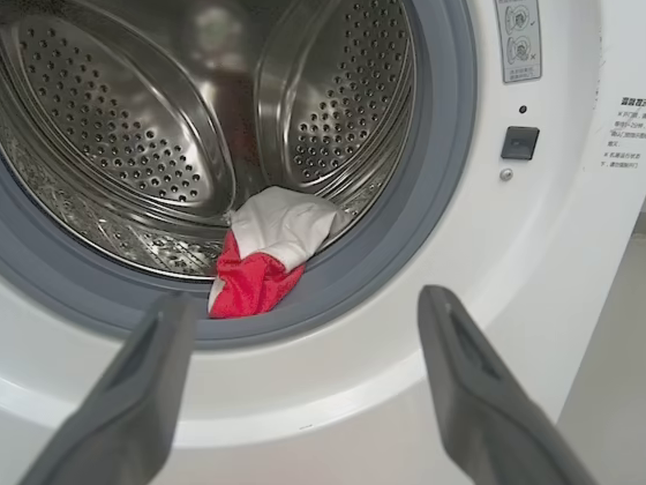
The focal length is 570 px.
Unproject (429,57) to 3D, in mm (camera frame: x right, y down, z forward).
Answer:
(62, -108, 320)

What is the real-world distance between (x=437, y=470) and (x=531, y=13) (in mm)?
363

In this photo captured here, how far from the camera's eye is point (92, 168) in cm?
65.9

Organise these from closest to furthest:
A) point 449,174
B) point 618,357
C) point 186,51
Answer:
point 449,174
point 186,51
point 618,357

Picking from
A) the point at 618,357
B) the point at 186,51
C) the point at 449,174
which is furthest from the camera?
the point at 618,357

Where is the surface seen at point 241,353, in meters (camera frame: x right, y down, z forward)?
(-0.058, 0.081, 0.411)

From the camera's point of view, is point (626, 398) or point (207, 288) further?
point (626, 398)

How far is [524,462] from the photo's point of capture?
0.067 m

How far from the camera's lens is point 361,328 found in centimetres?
41.5

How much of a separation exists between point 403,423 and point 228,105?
16.34 inches

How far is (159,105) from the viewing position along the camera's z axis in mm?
656

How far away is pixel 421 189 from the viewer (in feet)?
1.185

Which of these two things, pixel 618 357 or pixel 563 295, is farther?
pixel 618 357

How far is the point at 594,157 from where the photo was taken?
347mm

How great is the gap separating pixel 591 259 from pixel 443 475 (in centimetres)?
22.3

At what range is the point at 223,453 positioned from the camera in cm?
43.0

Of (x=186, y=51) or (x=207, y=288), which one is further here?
(x=186, y=51)

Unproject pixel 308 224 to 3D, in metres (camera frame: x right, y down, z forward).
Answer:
(-0.011, -0.014, 0.465)

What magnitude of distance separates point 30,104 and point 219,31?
225mm

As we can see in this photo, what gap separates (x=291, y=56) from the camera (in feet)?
2.068

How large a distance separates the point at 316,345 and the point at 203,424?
0.347 ft

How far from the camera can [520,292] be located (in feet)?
1.289

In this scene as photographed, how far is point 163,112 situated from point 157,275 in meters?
0.294
